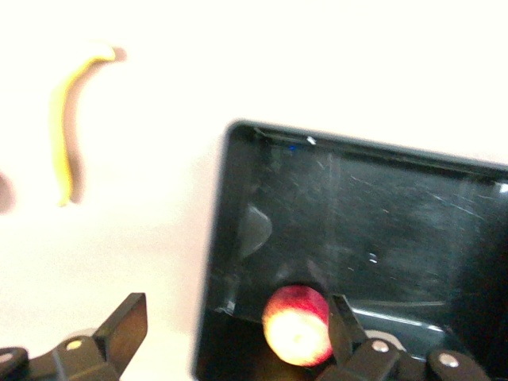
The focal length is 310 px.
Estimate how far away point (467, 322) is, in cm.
33.0
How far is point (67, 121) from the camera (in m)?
0.36
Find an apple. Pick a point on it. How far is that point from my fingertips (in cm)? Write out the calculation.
Where the fingertips would meet: at (237, 310), depth ≈ 16.4 cm
Apple: at (295, 324), depth ≈ 29.2 cm
Forward = object depth - fingertip depth = 29.2 - 16.4 = 12.8 cm
Right of the fingertips ≈ 4.8 cm
Down from the fingertips ≈ 6.2 cm
Straight-line distance = √(forward² + right² + down²) = √(12.8² + 4.8² + 6.2²) = 15.0 cm
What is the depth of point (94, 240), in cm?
38.2
